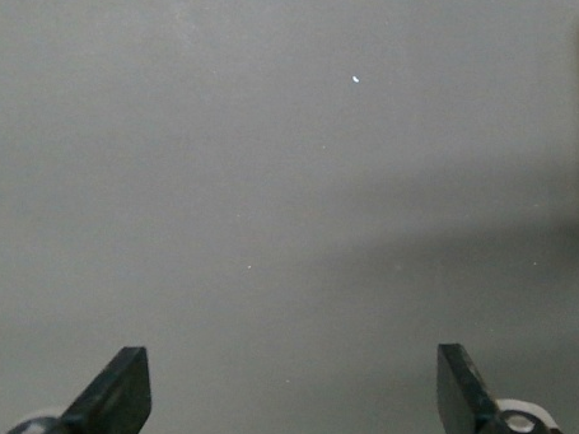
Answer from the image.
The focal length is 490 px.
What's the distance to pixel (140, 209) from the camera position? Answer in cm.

Roughly 52.8 cm.

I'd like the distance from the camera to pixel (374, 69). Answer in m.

Roughly 0.469 m from the viewpoint.

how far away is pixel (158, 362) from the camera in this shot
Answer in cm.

57.9 cm or so.

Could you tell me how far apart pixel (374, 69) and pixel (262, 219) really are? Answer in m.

Around 0.190 m.

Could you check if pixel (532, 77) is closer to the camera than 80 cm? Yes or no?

yes

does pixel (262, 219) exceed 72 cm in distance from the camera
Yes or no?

no

